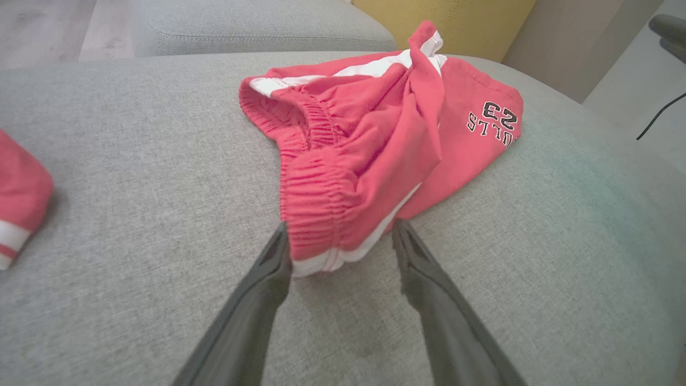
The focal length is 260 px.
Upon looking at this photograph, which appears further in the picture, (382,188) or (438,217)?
(438,217)

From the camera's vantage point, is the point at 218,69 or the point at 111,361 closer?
the point at 111,361

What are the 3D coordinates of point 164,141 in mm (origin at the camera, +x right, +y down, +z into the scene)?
(-112, -39, 161)

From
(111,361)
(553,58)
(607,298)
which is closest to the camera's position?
(111,361)

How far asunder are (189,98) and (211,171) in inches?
3.50

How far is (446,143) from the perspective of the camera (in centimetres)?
20.5

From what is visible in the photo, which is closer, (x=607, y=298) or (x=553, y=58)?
(x=607, y=298)

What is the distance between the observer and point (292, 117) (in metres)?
0.17

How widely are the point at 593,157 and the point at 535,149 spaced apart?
0.10 metres

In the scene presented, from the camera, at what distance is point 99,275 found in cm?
10.5

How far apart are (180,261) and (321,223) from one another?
72 millimetres

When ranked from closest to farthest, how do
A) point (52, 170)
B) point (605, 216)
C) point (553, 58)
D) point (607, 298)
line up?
point (52, 170) → point (607, 298) → point (605, 216) → point (553, 58)

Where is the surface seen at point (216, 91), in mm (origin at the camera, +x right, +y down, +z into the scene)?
(-104, -93, 212)

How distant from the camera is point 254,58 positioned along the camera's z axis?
11.25 inches

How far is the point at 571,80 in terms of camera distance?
652 millimetres

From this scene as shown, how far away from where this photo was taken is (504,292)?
0.14 metres

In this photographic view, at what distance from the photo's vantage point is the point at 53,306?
9.4cm

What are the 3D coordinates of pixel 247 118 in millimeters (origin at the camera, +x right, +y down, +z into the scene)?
(-70, -63, 191)

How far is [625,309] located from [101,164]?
338 millimetres

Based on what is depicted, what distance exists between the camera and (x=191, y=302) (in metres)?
0.11

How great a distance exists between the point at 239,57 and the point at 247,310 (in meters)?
0.30

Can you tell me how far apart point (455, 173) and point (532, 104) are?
26.6 centimetres

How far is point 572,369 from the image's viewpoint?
0.13 meters
